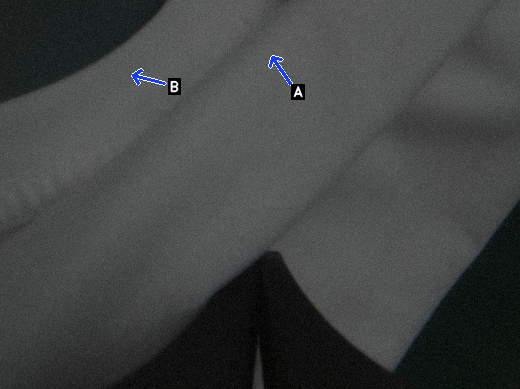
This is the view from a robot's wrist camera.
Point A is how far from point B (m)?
0.041

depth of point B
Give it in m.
0.116

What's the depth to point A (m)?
0.121

